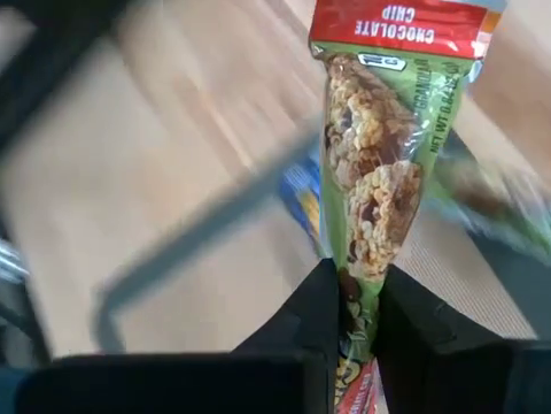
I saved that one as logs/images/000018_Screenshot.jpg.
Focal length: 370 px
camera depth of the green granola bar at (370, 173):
7.8 centimeters
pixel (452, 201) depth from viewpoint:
18.0 centimeters
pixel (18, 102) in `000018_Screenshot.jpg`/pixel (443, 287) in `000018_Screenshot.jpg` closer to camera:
pixel (443, 287) in `000018_Screenshot.jpg`
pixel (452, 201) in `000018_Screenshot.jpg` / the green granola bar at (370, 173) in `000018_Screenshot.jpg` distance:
12.3 centimeters
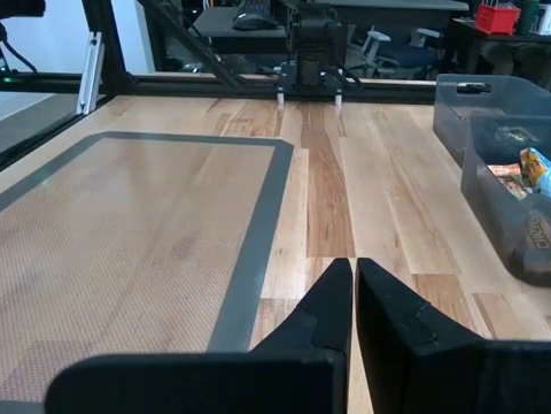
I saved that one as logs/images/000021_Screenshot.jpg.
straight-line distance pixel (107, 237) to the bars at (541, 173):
41.5 centimeters
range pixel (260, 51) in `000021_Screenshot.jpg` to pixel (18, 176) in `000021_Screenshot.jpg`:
76.6 centimeters
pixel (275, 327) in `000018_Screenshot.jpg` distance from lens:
6.6 centimeters
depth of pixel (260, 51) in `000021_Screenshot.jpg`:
106.5 centimeters
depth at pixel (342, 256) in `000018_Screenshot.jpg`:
8.3 centimeters
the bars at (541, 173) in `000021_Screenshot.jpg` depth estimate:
33.4 centimeters
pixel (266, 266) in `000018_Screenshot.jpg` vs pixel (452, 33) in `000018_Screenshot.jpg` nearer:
pixel (452, 33) in `000018_Screenshot.jpg`
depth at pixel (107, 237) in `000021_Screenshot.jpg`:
36.1 centimeters
